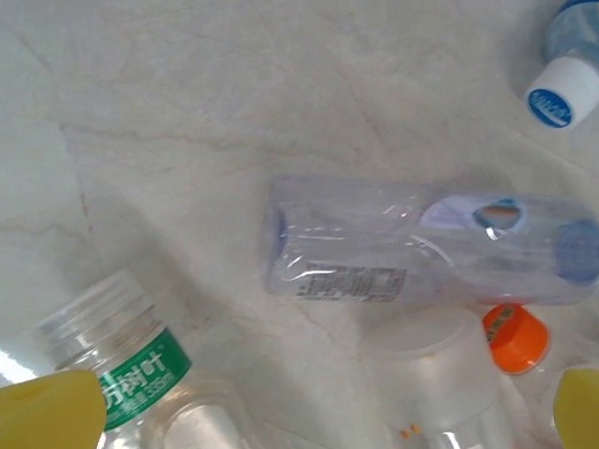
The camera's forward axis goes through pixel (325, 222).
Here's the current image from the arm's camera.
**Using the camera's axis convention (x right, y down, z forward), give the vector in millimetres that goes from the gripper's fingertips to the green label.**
(-66, 21, 68)

